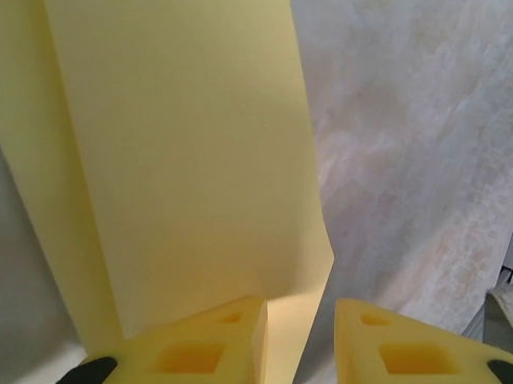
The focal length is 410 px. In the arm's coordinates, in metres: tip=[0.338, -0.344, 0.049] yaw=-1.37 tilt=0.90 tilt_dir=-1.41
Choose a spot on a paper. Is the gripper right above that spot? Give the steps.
Paper: pixel (180, 121)
Going straight down, the gripper lands at: (224, 268)
Gap right in the image ≈ -0.005 m
Gap up in the image ≈ 0.042 m
Image right, in the arm's axes = (cos(yaw), sin(yaw)) = (cos(-1.37), sin(-1.37)) = (0.199, -0.980)
Image up, in the arm's axes = (-sin(yaw), cos(yaw)) = (0.980, 0.199)
Move = gap right × image right + gap up × image up = -0.005 × (0.199, -0.980) + 0.042 × (0.980, 0.199) = (0.040, 0.013) m
Goal = tip + move = (0.338, -0.344) + (0.040, 0.013) = (0.378, -0.331) m
Distance to move = √(0.040² + 0.013²) = 0.042 m
Lined up (within 0.02 m)? 0.042 ≥ 0.02, so no
